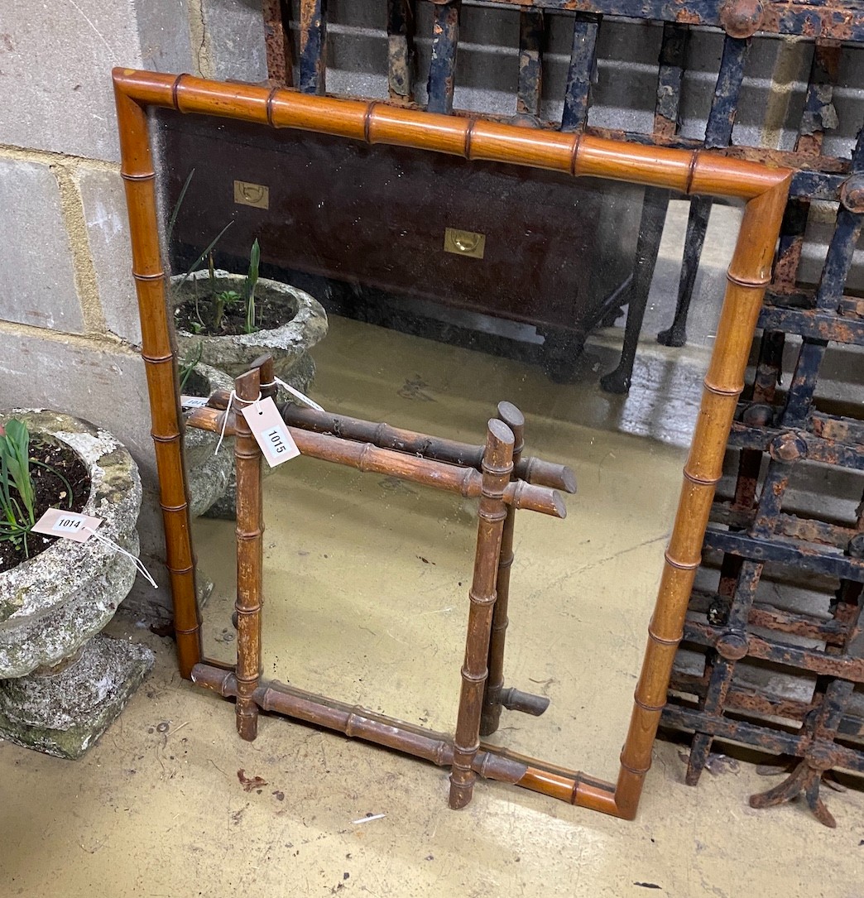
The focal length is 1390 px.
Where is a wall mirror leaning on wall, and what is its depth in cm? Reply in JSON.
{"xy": [439, 360], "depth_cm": 147.9}
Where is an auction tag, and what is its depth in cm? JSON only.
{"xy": [67, 525], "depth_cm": 151.0}
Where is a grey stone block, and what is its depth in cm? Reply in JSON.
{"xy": [111, 251], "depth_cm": 153.9}
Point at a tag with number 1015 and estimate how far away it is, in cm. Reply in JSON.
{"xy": [271, 432], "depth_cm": 146.6}
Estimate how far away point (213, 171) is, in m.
1.475
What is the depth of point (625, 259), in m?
1.374
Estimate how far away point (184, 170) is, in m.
1.477
